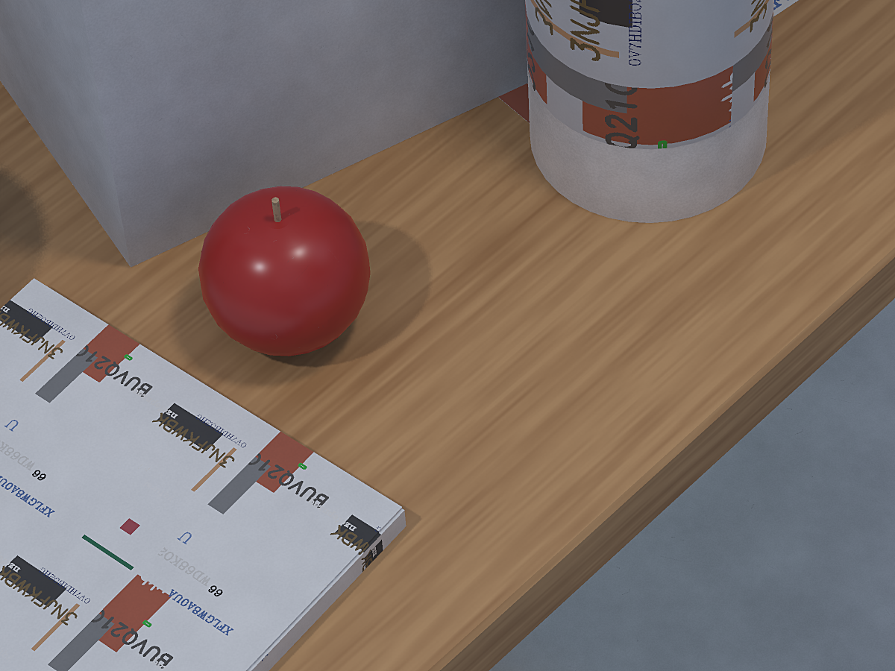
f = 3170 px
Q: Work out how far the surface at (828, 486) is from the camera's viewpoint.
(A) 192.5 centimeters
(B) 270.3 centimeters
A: (A)
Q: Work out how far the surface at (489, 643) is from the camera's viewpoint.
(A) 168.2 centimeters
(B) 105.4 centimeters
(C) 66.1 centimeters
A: (B)
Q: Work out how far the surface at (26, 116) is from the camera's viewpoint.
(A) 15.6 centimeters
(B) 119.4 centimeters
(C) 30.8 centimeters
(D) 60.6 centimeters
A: (B)
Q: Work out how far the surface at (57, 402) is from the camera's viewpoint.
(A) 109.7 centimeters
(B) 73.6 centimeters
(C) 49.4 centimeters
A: (A)
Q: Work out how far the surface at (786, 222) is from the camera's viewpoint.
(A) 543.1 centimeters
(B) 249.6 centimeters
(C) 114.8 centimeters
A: (C)
